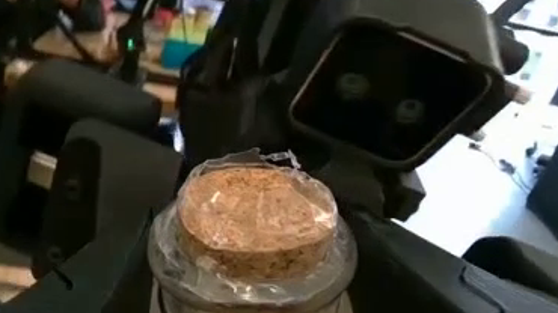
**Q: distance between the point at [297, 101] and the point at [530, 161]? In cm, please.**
422 cm.

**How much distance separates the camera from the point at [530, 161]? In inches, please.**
155 in.

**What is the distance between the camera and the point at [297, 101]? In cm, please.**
15 cm.

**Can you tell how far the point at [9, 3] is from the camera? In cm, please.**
142 cm.

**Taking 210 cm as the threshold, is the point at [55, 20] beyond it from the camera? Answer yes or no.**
No.

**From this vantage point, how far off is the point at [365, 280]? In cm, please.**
9 cm.

